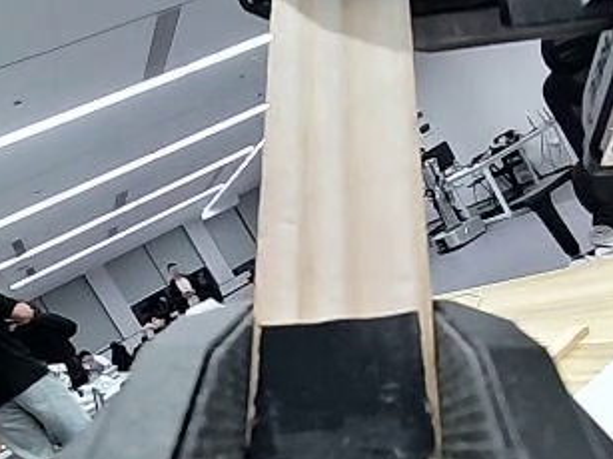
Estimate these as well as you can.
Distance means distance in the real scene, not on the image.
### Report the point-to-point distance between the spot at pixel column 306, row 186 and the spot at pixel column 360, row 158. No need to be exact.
12 millimetres

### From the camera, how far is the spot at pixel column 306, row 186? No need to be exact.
113 millimetres

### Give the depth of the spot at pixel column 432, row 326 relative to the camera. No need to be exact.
95 millimetres

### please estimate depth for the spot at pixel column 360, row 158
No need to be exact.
115 millimetres

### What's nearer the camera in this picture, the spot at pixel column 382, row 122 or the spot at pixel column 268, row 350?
the spot at pixel column 268, row 350

